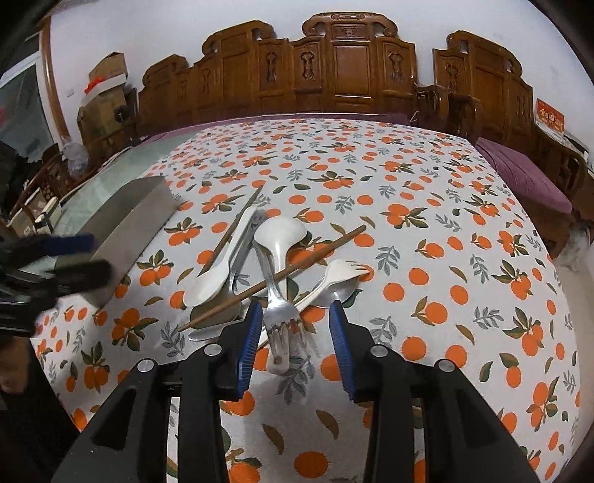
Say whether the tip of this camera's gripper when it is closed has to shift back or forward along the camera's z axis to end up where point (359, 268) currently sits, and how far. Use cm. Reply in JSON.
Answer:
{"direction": "forward", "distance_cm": 6.6}

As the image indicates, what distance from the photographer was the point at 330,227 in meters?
0.250

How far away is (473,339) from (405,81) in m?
1.268

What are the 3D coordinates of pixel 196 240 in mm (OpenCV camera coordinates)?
(-120, -13, 260)

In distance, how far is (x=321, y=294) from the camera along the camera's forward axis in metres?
0.178

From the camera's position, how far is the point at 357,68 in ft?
2.946

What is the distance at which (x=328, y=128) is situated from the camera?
0.506m

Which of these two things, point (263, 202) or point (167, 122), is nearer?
point (263, 202)

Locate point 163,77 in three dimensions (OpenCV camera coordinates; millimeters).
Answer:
(-1036, -1360, 1176)

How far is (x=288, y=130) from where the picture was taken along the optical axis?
519 mm

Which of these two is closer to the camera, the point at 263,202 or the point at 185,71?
the point at 263,202

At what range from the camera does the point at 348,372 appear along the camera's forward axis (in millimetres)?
73

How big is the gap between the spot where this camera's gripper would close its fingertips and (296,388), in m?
0.060

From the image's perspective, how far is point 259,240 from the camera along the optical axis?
227mm

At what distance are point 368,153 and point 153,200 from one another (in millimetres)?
367

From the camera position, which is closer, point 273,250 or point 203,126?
point 273,250

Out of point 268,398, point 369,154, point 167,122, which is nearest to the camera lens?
point 268,398

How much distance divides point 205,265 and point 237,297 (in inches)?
2.62

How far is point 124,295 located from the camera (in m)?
0.209

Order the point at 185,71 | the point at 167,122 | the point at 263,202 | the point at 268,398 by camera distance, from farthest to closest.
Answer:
the point at 167,122, the point at 185,71, the point at 263,202, the point at 268,398

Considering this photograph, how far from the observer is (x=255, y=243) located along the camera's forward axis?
23.7cm

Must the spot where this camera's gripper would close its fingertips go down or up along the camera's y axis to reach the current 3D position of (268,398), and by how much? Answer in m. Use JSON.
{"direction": "down", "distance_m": 0.067}

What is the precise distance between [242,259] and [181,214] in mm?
152

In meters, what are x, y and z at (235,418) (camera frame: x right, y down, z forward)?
(-0.042, 0.117, 0.125)

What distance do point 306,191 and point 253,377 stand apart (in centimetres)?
23.7

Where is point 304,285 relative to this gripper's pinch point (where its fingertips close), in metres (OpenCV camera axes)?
(0.006, -0.006, 0.071)

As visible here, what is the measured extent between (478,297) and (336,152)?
339 mm
